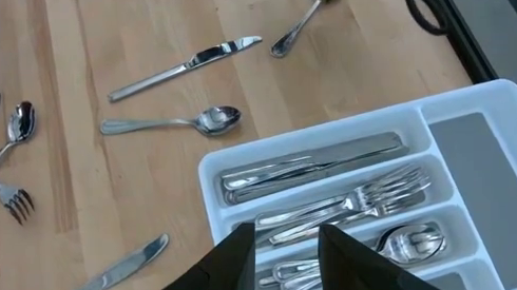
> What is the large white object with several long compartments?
It is a cutlery tray.
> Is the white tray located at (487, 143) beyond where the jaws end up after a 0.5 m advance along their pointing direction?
no
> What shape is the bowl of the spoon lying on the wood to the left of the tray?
It is oval.
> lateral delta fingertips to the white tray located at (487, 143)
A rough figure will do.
right: 0.28 m
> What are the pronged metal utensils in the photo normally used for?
Picking up food to eat
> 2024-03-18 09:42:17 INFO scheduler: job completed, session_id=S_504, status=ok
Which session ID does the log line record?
S_504
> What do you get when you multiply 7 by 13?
Multiplying 7 by 13 gives 91.
